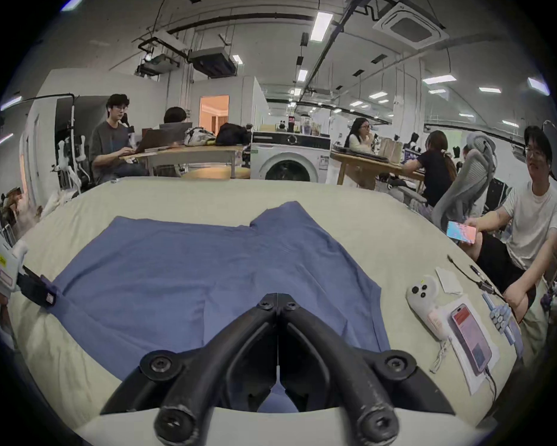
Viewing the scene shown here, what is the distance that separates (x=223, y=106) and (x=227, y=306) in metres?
6.697

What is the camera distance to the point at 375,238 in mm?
428

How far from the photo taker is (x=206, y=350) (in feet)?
0.182

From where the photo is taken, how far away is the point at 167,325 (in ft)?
0.573

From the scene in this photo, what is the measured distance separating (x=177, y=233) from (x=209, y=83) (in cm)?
661.1

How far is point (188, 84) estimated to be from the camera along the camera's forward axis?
13.218ft

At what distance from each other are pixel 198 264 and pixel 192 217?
0.694 feet

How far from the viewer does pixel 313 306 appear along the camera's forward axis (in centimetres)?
23.7

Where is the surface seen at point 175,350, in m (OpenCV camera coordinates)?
(-0.128, 0.160, 0.147)

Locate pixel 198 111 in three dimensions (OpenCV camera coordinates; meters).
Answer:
(-2.835, -3.953, 4.716)

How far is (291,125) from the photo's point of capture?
1.413m

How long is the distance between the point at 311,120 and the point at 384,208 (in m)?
0.933

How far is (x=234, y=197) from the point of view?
63.1 centimetres

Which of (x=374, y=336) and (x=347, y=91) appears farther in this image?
(x=347, y=91)

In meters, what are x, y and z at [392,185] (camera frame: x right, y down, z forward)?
(2.683, -0.880, 3.343)

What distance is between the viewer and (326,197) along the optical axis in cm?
72.7

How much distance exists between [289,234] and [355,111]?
28.611 ft

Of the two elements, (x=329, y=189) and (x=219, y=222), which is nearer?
(x=219, y=222)

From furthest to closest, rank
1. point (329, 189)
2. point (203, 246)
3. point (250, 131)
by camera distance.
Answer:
point (250, 131) → point (329, 189) → point (203, 246)

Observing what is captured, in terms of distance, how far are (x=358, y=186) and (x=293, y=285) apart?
1922mm

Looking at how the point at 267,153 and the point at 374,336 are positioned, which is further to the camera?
the point at 267,153

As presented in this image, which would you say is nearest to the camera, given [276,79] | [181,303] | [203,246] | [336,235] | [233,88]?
[181,303]

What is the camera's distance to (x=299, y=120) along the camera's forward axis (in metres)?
1.266
